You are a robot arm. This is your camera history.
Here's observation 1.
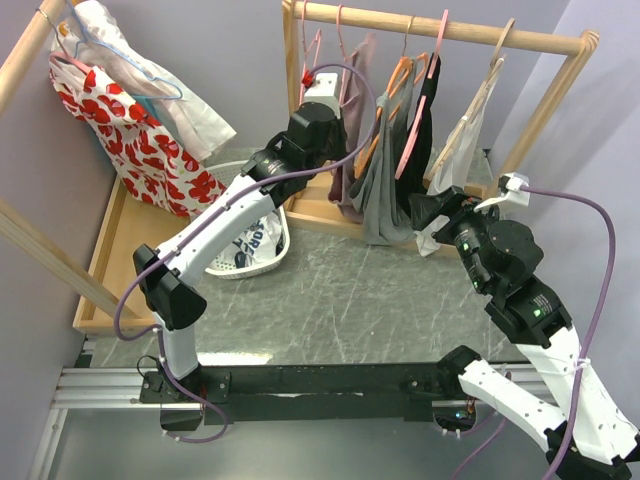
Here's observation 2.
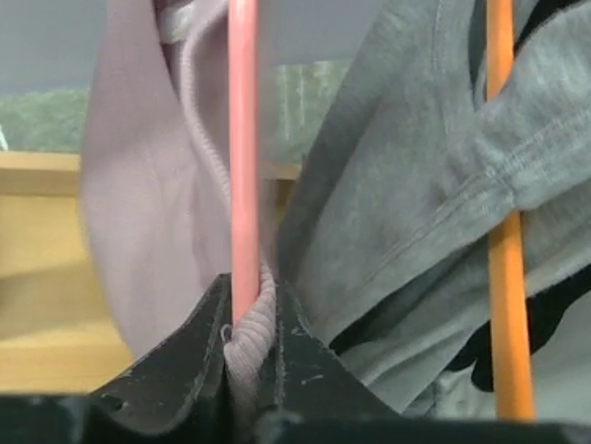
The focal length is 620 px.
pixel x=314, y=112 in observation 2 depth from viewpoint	636 millimetres.
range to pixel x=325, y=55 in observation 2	666 millimetres.
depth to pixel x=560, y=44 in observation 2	126 millimetres.
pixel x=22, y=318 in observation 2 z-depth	468 millimetres.
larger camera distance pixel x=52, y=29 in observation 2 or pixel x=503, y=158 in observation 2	Pixel x=52, y=29 in observation 2.
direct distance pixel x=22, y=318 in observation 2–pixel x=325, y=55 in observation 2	402 millimetres.
